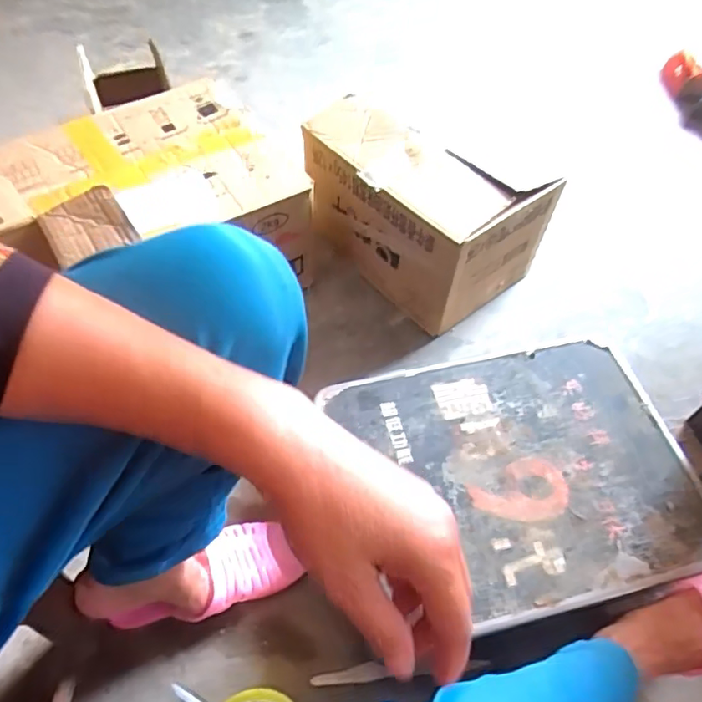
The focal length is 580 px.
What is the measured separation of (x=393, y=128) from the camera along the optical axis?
834mm

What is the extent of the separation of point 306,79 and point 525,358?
869mm

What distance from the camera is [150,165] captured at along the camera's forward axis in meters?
0.782

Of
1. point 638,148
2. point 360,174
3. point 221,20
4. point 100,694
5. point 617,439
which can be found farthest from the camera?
point 221,20

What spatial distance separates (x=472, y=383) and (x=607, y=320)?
0.304 metres

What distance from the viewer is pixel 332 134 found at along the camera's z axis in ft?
2.760

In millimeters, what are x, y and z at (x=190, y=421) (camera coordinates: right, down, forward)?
(-70, 31, 250)

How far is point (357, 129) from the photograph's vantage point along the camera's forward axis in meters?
0.832

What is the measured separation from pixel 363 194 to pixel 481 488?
16.86 inches

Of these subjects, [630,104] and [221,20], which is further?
[221,20]

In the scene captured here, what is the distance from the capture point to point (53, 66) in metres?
1.178

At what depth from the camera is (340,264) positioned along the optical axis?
0.942 metres

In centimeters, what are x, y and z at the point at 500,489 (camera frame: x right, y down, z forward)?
(16.8, 15.6, 64.9)

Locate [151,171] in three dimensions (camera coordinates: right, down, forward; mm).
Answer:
(-271, -244, 783)

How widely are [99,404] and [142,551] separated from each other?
27.1 cm

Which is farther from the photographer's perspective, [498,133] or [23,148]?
[498,133]

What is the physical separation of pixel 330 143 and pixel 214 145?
6.37 inches

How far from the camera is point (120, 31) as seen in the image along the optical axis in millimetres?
1304

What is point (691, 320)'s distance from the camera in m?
0.920

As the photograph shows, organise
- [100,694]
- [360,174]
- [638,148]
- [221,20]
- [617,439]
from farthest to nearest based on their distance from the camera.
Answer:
[221,20] → [638,148] → [360,174] → [617,439] → [100,694]

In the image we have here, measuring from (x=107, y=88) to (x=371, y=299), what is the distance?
60.1 centimetres

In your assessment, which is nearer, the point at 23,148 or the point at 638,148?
the point at 23,148

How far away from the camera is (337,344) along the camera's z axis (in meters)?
0.890
